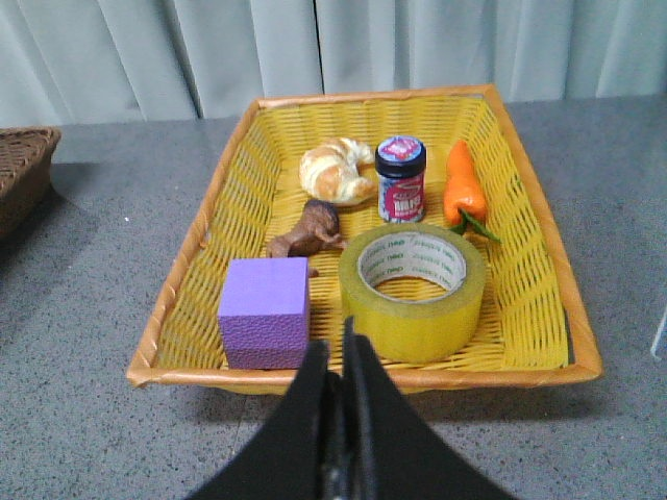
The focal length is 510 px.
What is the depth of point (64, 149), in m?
0.740
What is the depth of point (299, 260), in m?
0.389
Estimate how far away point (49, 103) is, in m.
0.790
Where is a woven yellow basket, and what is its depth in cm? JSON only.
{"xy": [534, 339], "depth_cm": 35.6}
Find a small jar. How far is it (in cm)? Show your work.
Position in the image: (399, 153)
Opposite edges: (379, 179), (423, 179)
Apparent span = 423 - 379 = 44 px
Real span ≈ 4.0 cm
Distance from the camera = focal length * real span / apparent span = 510 * 4.0 / 44 = 46.4 cm
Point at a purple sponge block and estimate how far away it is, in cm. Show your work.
Position in the image: (265, 302)
Opposite edges: (218, 313), (309, 313)
Apparent span = 309 - 218 = 91 px
Real span ≈ 6.1 cm
Distance from the camera = focal length * real span / apparent span = 510 * 6.1 / 91 = 34.2 cm
